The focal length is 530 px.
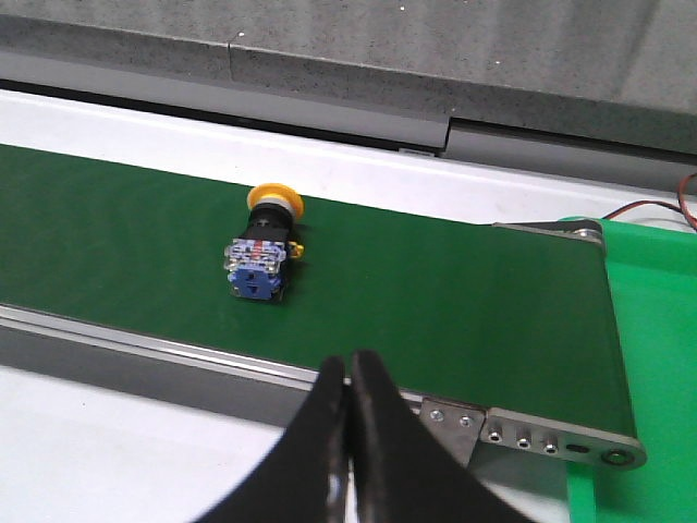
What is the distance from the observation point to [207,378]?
1.046 ft

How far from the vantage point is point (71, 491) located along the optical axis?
30.8 cm

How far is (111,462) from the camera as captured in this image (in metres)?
0.32

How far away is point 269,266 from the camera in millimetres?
305

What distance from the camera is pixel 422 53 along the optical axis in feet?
1.76

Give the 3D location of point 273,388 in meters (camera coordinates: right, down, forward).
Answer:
(-0.041, 0.081, 0.311)

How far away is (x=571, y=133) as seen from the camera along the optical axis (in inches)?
20.07

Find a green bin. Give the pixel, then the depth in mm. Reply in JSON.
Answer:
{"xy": [653, 328], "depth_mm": 413}

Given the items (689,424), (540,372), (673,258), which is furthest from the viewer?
(673,258)

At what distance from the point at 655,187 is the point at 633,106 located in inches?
4.36

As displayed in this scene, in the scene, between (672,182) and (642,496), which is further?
(672,182)

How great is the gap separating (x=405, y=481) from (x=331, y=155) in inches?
20.33

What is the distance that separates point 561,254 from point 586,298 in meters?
0.04

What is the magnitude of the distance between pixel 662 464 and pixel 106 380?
35.6cm

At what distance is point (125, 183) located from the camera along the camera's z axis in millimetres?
406

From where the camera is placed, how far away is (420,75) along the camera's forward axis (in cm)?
50.6

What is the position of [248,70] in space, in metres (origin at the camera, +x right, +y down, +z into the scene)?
(-0.096, -0.179, 0.540)

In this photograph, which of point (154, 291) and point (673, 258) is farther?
point (673, 258)
